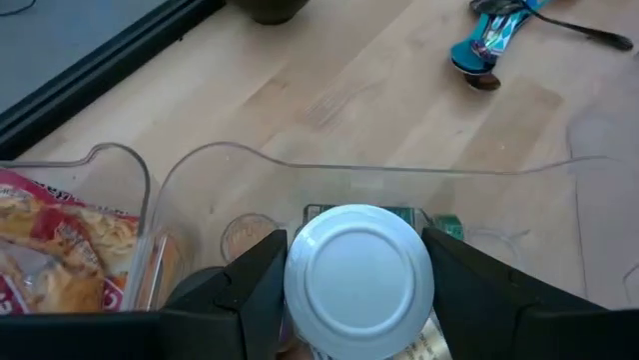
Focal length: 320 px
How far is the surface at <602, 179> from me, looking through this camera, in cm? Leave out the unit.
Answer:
28.1
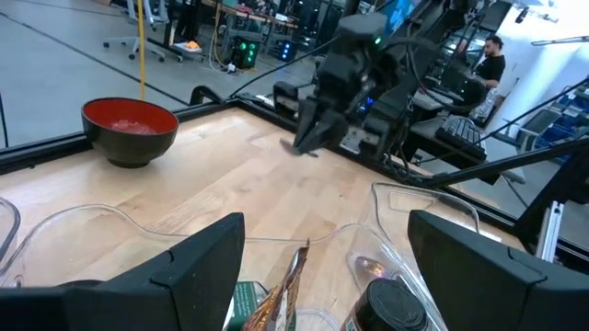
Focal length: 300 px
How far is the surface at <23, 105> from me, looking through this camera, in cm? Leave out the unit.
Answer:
191.9
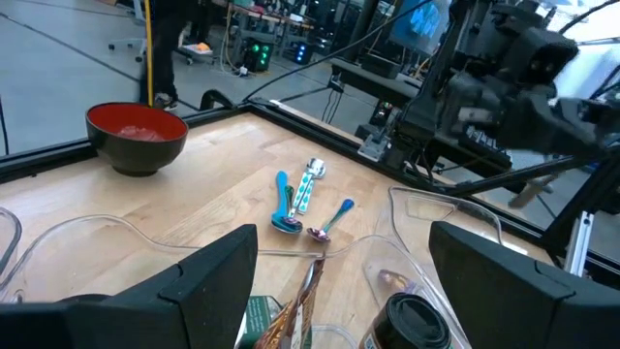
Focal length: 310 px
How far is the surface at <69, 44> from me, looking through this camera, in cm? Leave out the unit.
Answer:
312.6
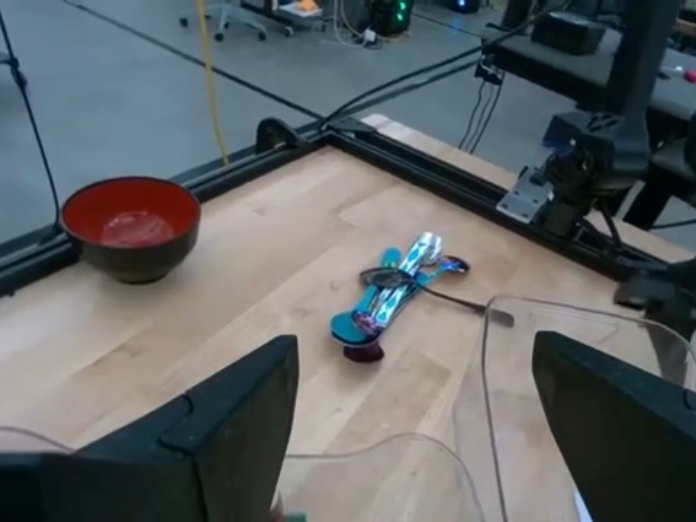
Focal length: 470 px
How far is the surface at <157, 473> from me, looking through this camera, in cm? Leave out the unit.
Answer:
5.2
